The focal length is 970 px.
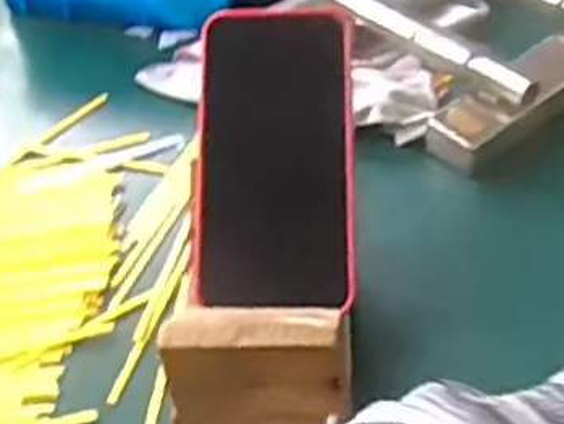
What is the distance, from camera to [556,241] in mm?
540

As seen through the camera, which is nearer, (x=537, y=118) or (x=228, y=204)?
(x=228, y=204)

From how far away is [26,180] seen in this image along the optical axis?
24.18 inches

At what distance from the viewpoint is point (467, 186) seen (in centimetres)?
57.0

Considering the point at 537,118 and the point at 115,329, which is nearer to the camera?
the point at 115,329

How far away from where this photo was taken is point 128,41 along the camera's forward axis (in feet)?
2.442

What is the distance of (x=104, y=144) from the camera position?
0.638m

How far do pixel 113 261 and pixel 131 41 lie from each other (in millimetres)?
248

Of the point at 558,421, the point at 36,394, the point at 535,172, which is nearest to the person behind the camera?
the point at 558,421

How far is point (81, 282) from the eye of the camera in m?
0.544

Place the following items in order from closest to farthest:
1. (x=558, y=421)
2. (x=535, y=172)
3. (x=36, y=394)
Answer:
(x=558, y=421)
(x=36, y=394)
(x=535, y=172)

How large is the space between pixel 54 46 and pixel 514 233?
1.348ft

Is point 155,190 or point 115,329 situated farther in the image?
point 155,190

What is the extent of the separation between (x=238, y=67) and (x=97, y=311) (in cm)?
15.4

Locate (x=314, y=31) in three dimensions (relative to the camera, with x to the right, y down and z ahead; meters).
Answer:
(0.017, -0.098, 0.520)

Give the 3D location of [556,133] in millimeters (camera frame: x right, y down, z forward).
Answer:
(172, -50, 612)

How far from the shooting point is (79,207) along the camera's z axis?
0.589 m

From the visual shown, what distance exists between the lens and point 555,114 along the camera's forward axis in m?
0.624

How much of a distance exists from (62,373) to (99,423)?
0.126 ft

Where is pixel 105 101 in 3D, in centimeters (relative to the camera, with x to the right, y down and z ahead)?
(-12.7, -8.0, 68.6)

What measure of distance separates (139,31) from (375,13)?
0.638ft

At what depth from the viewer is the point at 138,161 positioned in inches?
24.57

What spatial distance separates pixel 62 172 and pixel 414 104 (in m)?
0.230
